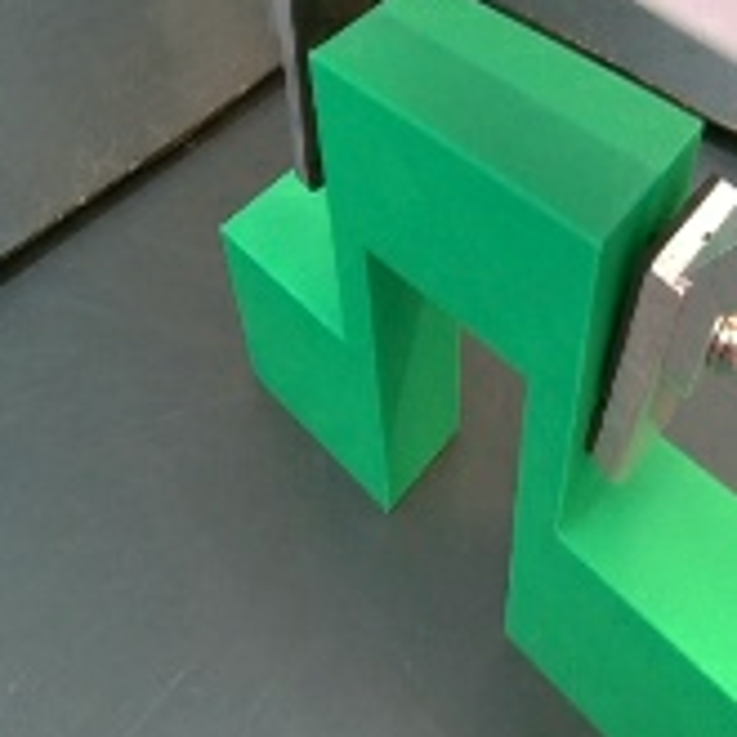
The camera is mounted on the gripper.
- the spot at pixel [216, 319] camera depth: 242 millimetres
- the spot at pixel [6, 565] / the spot at pixel [230, 154] distance: 148 millimetres
- deeper of the spot at pixel [20, 618] and the spot at pixel [100, 252]: the spot at pixel [100, 252]
- camera-to-spot at pixel [230, 154] distance: 292 millimetres
- farther from lens, the spot at pixel [33, 29] or the spot at pixel [180, 444]: the spot at pixel [33, 29]
- the spot at pixel [6, 565] depth value: 198 millimetres
- range the spot at pixel [20, 618] to the spot at pixel [180, 444]: 55 millimetres
